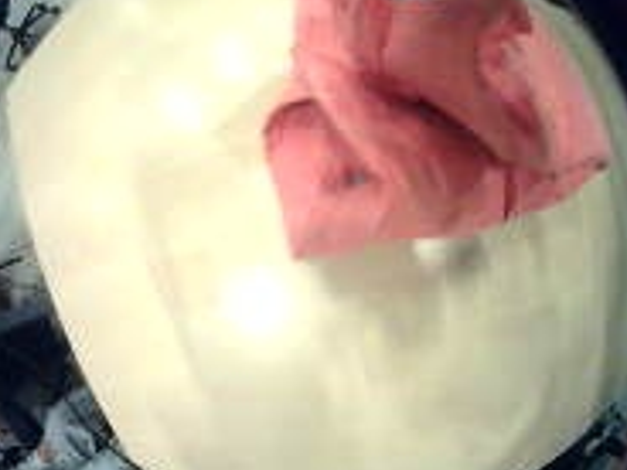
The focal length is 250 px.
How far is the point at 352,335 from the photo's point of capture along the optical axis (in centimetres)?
18.7

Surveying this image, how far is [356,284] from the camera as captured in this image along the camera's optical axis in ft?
0.611

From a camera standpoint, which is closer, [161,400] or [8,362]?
[161,400]

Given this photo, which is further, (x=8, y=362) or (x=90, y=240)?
(x=8, y=362)

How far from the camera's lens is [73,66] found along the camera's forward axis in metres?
0.184

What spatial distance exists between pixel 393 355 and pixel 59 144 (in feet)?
1.296

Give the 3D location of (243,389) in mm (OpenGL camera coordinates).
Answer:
(-53, -136, -192)

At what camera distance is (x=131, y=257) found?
19.1 centimetres

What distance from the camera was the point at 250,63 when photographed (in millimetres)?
180

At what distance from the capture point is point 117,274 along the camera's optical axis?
192mm

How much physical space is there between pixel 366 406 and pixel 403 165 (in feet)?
0.593

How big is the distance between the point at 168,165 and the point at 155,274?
9.7 centimetres

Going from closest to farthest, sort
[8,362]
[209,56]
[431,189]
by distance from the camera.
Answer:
[431,189] → [209,56] → [8,362]

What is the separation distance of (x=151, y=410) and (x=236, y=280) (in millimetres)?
195

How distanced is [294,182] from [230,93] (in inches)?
3.51

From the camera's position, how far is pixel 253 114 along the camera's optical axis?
7.19 inches

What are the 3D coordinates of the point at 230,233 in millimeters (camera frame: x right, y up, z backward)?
(-61, 2, -187)

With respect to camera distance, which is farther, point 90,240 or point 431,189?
point 90,240

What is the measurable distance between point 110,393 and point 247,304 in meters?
0.232

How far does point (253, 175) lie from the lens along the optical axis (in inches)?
7.26

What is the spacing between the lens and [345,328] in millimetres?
187

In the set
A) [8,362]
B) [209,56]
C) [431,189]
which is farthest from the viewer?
[8,362]

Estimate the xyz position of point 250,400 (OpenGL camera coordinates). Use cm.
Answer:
(-4.6, -14.6, -19.2)
